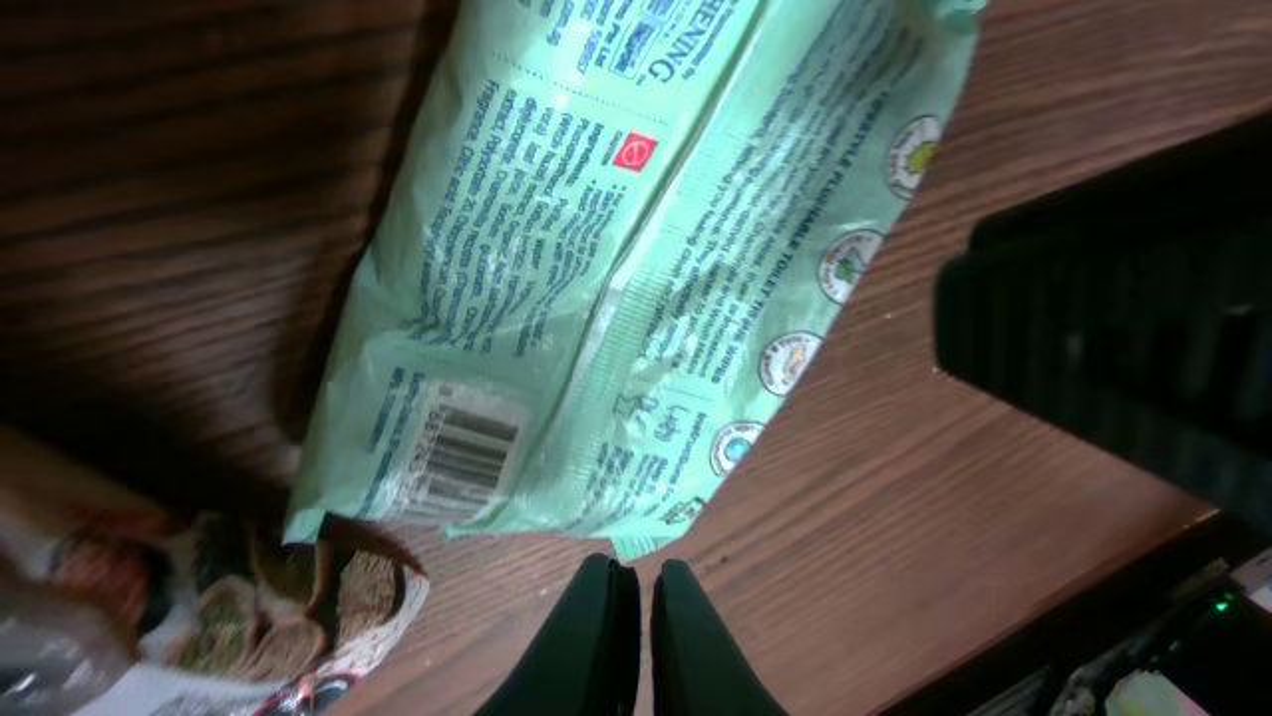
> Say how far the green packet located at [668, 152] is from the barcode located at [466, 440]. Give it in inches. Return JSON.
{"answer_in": 2.0}
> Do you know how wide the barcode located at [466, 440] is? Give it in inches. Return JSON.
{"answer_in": 0.5}
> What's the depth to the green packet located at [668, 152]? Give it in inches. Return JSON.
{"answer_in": 3.5}
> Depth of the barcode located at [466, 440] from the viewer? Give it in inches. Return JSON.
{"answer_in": 3.9}
